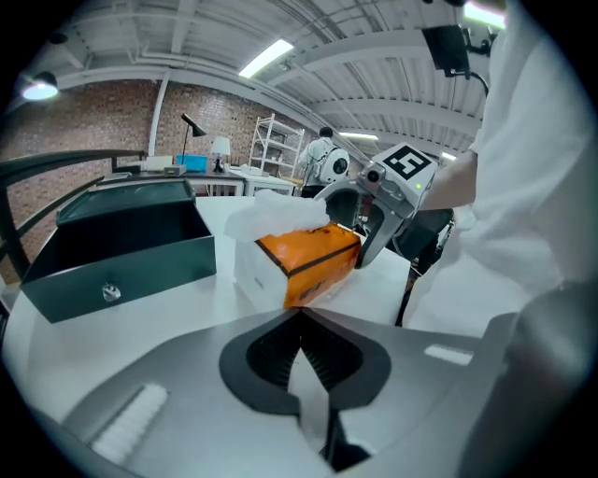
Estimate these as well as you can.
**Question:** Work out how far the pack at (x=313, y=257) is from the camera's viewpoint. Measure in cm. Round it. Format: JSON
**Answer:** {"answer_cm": 12}

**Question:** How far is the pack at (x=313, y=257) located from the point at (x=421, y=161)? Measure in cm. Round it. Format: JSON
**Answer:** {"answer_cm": 19}

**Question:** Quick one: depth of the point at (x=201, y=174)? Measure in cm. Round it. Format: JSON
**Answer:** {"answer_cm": 98}

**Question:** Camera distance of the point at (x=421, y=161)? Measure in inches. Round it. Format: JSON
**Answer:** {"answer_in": 5}

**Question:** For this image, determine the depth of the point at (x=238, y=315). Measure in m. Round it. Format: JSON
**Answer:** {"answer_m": 0.13}

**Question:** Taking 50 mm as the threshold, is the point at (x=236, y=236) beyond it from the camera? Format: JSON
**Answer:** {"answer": true}

